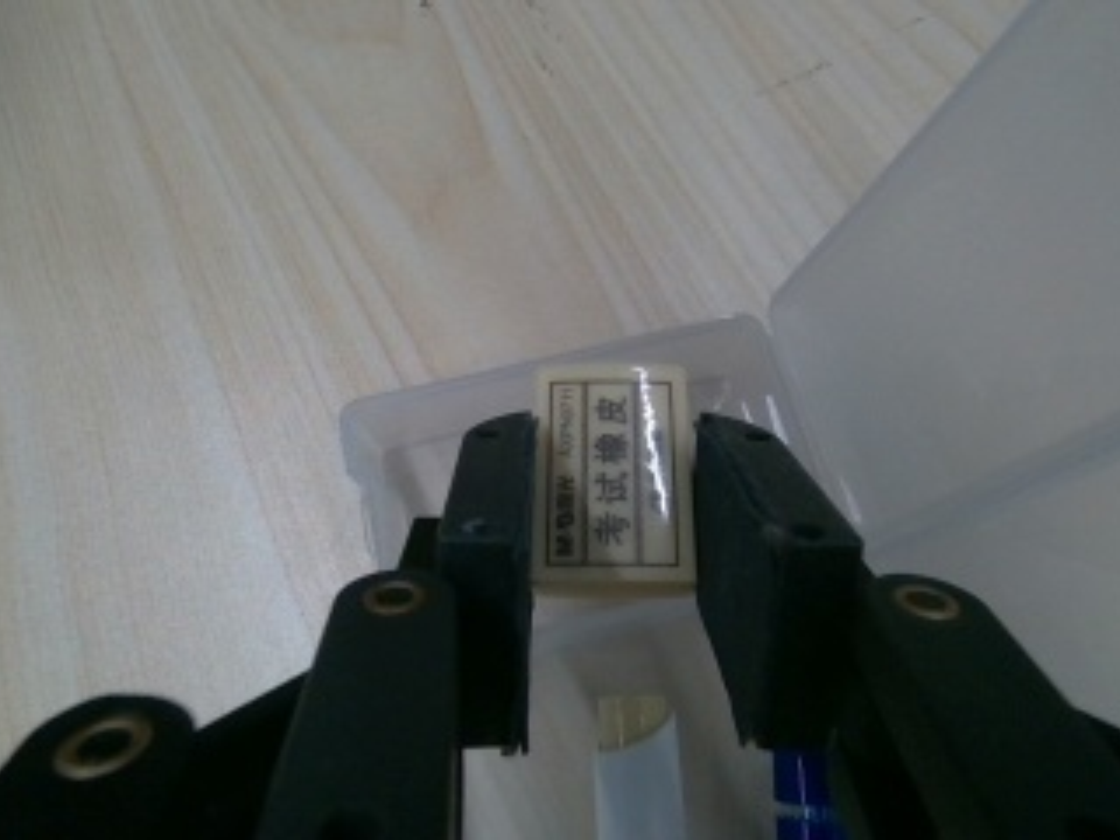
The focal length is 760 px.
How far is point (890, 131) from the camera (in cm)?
16.3
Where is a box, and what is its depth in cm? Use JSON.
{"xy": [1006, 365], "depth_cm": 8.7}
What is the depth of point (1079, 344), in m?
0.077
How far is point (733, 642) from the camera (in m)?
0.076
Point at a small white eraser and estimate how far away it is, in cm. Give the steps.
Location: (614, 460)
Opposite edges: (614, 365), (614, 593)
Size in pixels = 593 − 365 = 228 px
Real size ≈ 2.9 cm
Distance from the camera = focal length × real size ÷ size in pixels = 760 × 2.9 ÷ 228 = 9.7 cm
